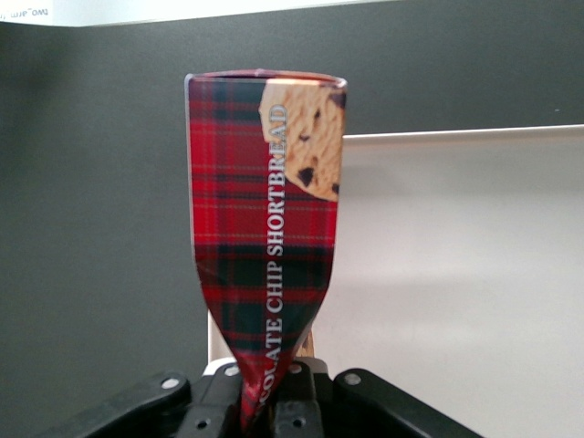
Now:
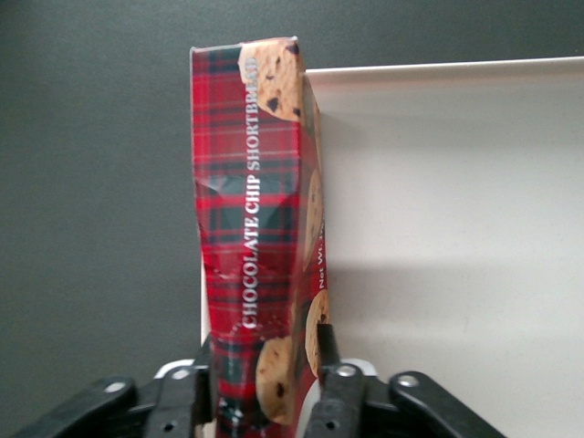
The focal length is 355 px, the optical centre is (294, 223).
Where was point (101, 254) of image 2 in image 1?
[129, 280]
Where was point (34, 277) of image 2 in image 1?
[75, 300]
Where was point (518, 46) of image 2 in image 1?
[449, 117]
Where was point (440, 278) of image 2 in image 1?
[392, 297]
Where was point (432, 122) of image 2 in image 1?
[386, 176]
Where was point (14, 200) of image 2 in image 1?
[60, 238]
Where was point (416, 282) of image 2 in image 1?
[374, 300]
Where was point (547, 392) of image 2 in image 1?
[475, 384]
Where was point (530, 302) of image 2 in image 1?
[462, 315]
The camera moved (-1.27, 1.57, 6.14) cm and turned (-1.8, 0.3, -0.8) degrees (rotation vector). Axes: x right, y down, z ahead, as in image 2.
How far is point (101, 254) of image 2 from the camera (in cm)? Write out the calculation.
Same point in image 1: (129, 280)
Lens distortion: small
Without the rotation = (129, 280) rotated by (1.8, -0.3, 0.8) degrees = (127, 266)
Disparity in x = 127 - 101 = 26 px
Pixels from centre = 127 - 294 = -167 px
Depth = (focal length · move right - pixels from centre · move ahead) / disparity = (355 · (-1.27) - (-167) · 6.14) / 26 = (-450.85 - (-1025.38)) / 26 = 574.53 / 26 = 22.1 cm
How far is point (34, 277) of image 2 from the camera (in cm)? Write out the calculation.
Same point in image 1: (75, 300)
Lens distortion: small
Without the rotation = (75, 300) rotated by (1.8, -0.3, 0.8) degrees = (73, 286)
Disparity in x = 73 - 34 = 39 px
Pixels from centre = 73 - 294 = -221 px
Depth = (focal length · move right - pixels from centre · move ahead) / disparity = (355 · (-1.27) - (-221) · 6.14) / 39 = (-450.85 - (-1356.94)) / 39 = 906.09 / 39 = 23.2 cm
